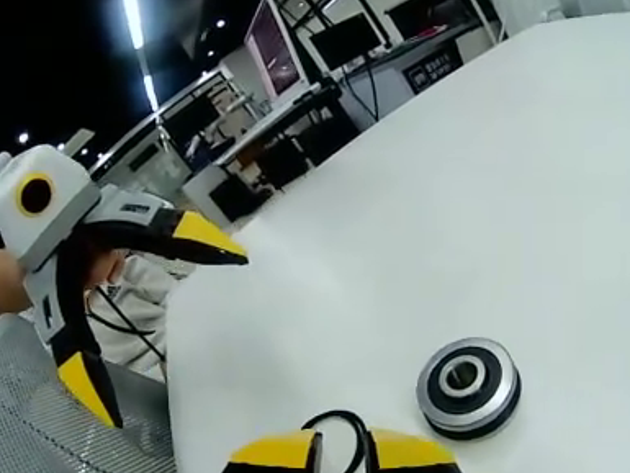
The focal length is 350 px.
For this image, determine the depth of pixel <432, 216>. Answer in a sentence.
The distance from the camera to pixel <432, 216> is 26 cm.
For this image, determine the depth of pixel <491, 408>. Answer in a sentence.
The distance from the camera to pixel <491, 408> is 10 cm.
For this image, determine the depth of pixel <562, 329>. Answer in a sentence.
The distance from the camera to pixel <562, 329> is 12 cm.
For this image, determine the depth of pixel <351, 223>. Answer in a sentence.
The distance from the camera to pixel <351, 223> is 34 cm.
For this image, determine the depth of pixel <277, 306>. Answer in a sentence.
The distance from the camera to pixel <277, 306> is 29 cm.
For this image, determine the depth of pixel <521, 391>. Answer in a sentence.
The distance from the camera to pixel <521, 391> is 11 cm.
